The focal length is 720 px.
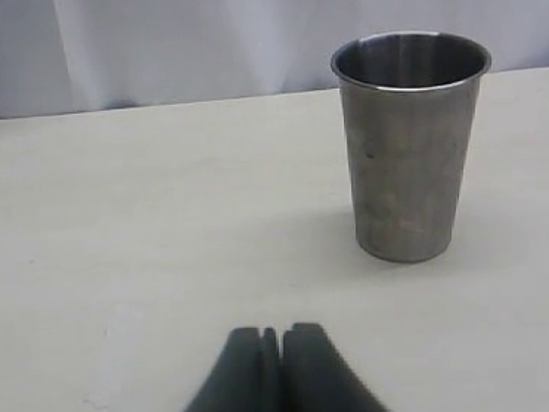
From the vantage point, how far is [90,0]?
0.629 metres

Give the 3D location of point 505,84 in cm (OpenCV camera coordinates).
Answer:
(21.6, -11.3, 68.6)

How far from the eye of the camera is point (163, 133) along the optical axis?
63.9 cm

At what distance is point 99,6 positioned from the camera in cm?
63.2

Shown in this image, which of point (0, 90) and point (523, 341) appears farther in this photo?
point (0, 90)

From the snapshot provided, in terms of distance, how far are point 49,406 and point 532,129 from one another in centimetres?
43.3

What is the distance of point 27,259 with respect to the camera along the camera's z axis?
48.8 cm

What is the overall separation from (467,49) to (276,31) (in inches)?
10.51

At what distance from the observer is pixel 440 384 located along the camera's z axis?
36.8cm

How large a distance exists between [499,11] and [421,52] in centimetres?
26.9

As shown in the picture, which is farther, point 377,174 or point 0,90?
point 0,90

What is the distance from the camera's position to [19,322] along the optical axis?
0.433 m

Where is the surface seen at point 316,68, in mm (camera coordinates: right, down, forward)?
(40, -129, 687)

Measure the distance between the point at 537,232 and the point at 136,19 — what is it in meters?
0.382

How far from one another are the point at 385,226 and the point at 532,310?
0.315 feet

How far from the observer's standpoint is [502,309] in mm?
414

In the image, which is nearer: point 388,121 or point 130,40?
point 388,121

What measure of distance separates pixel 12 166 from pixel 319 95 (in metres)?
0.282

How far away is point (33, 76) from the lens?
0.659 metres

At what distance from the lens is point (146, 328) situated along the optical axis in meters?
0.421

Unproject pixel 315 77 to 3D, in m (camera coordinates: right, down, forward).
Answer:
(0.039, -0.122, 0.692)
